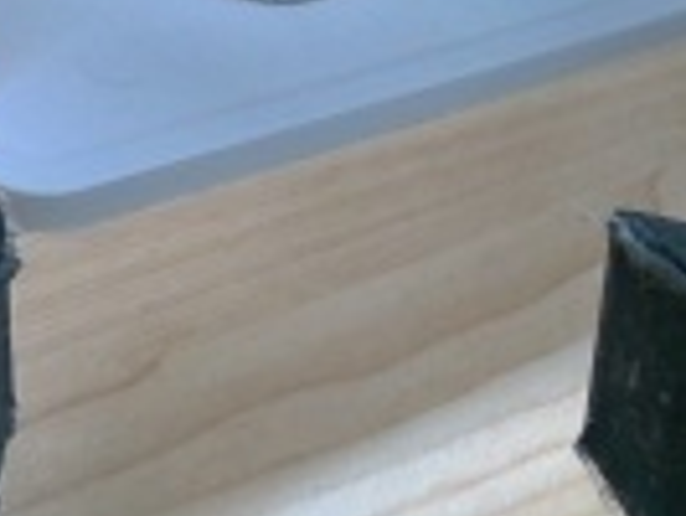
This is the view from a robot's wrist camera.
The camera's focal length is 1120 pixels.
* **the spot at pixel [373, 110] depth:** 0.260 m
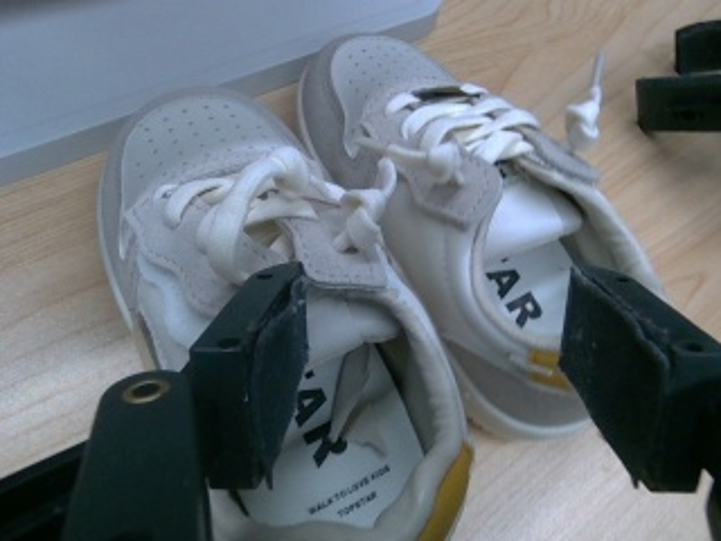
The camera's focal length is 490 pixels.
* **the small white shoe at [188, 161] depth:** 0.143 m
